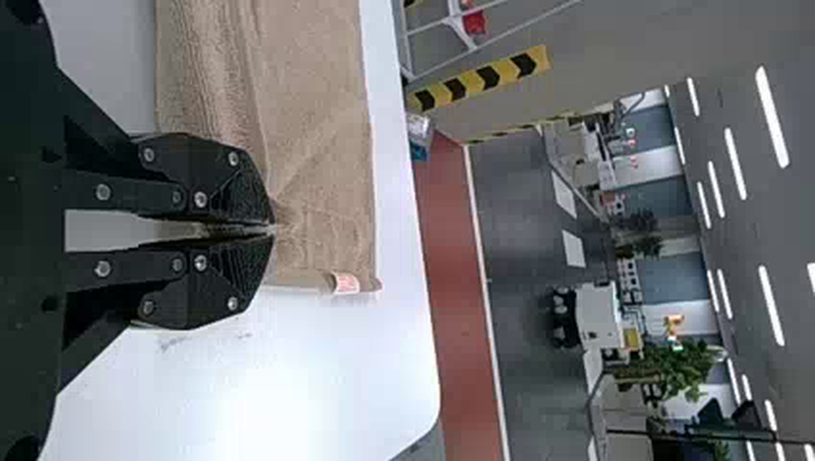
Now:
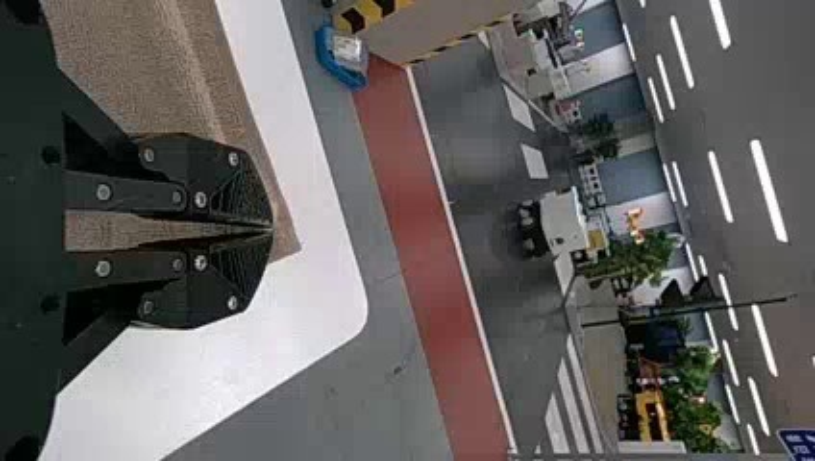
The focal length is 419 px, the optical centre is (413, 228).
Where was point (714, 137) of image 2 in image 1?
[766, 253]
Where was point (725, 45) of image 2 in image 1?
[783, 164]
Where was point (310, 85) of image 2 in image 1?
hidden
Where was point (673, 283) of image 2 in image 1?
[713, 402]
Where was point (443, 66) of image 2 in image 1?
[498, 149]
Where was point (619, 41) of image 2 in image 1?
[670, 142]
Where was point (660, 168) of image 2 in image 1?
[704, 273]
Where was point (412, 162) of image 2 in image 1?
[457, 235]
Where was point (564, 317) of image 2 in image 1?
[587, 418]
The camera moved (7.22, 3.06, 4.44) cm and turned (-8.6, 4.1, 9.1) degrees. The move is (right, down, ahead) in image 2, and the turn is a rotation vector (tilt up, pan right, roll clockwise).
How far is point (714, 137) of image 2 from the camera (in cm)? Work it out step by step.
Same point in image 1: (766, 253)
Lens distortion: small
With the camera's turn undone = (766, 253) rotated by (8.6, -4.1, -9.1) degrees = (716, 139)
Disparity in x = 716 - 714 = 2 px, too small to triangulate
Depth by eye ≈ 658.6 cm
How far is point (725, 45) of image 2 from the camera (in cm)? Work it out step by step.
Same point in image 1: (783, 164)
Lens distortion: small
With the camera's turn undone = (783, 164) rotated by (8.6, -4.1, -9.1) degrees = (728, 48)
Disparity in x = 728 - 725 = 3 px, too small to triangulate
Depth by eye ≈ 490.1 cm
